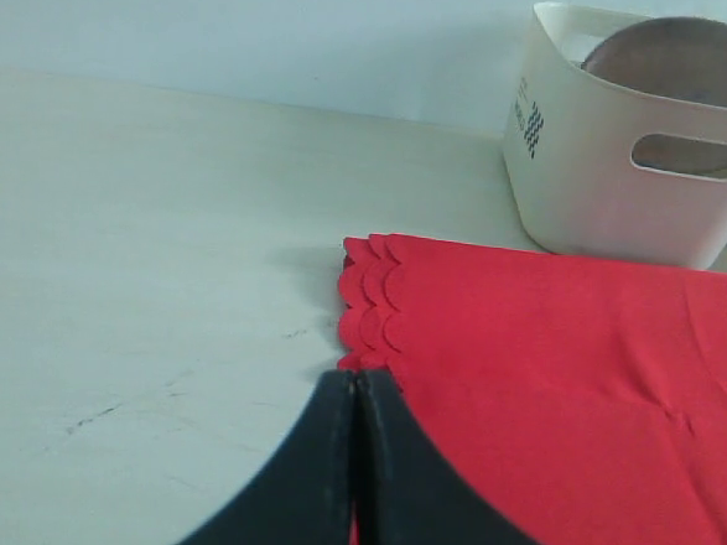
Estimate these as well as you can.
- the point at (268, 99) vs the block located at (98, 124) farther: No block visible.
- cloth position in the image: (530, 367)
